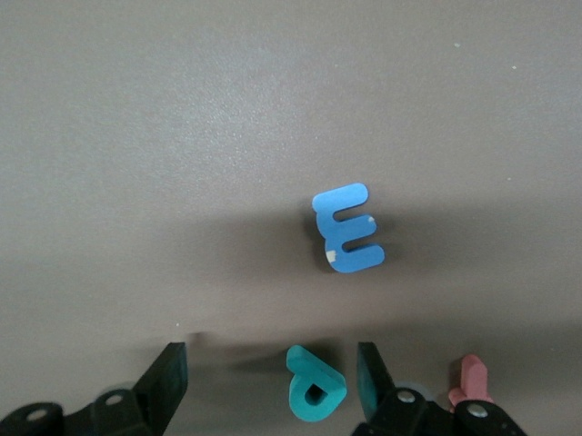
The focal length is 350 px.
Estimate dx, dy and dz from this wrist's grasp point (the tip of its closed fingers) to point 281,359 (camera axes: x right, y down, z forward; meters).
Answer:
(0.005, 0.002, 0.001)

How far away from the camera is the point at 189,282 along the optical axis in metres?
0.16

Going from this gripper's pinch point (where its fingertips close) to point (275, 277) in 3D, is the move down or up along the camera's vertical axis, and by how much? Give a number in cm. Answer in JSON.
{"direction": "up", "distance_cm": 3.7}

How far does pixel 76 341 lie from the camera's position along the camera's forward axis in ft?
0.54

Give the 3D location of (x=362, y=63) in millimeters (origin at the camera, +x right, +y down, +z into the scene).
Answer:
(29, -68, 149)

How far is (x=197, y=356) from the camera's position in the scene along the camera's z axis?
0.541 ft

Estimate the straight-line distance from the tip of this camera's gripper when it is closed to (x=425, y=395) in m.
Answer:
0.08

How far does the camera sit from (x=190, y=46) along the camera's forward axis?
14.9cm

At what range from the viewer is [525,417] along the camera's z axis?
0.17 metres

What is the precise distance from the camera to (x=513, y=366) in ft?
0.54

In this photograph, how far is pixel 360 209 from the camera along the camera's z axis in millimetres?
157

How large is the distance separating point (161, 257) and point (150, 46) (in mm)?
92

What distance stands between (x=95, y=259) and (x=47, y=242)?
0.02m

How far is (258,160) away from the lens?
0.506 ft

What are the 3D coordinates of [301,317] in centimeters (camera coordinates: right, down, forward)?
(0.4, 4.4, 16.2)

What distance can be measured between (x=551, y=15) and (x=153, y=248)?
198mm

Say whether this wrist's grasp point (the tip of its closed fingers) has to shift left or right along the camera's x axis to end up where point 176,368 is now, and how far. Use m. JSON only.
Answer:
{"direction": "left", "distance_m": 0.037}

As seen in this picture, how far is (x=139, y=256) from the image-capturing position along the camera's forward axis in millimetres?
160

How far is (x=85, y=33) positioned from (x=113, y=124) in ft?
0.13

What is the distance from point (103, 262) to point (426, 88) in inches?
6.42

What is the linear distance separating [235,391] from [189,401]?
0.074 feet

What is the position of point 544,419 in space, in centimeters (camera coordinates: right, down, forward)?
(12.0, 9.5, 16.8)
